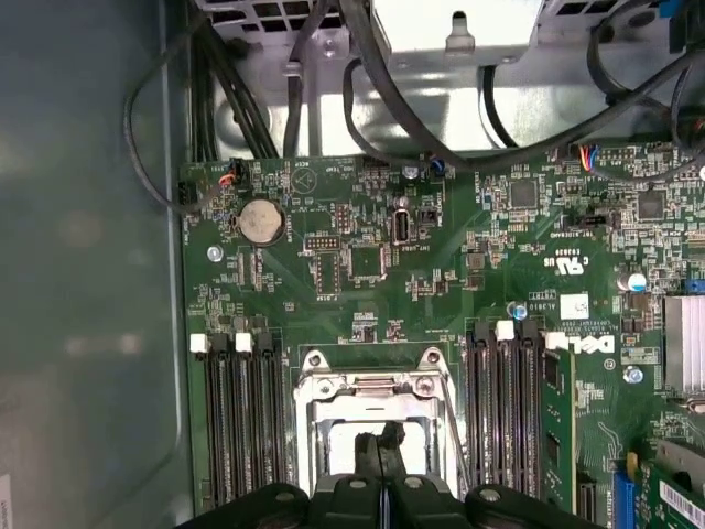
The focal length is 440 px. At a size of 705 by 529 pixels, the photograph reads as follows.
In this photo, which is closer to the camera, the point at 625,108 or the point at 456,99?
the point at 625,108

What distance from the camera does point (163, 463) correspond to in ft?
0.63

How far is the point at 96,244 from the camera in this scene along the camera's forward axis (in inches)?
5.95

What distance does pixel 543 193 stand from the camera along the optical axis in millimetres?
204

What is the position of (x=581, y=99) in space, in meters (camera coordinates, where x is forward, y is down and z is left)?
(0.216, -0.085, -0.115)

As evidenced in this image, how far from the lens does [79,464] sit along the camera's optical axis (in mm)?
138

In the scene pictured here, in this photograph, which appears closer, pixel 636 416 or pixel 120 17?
pixel 120 17

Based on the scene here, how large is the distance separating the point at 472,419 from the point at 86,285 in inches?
6.74

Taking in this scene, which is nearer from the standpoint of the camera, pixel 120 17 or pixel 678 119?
pixel 120 17

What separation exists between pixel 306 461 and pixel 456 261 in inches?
4.74

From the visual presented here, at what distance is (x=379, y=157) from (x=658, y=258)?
0.456ft

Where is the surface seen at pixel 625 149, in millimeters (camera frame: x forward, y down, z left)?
(202, -57, -128)

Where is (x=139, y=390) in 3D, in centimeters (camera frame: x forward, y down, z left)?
(17.5, 4.8, 8.5)

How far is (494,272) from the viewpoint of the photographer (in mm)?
206

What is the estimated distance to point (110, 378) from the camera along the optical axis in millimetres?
156

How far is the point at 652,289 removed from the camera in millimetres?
203

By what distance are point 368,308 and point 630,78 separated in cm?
17.3

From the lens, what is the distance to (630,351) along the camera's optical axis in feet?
0.67

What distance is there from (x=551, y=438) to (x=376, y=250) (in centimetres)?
11.5

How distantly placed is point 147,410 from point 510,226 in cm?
18.0

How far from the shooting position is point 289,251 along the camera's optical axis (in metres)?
0.21
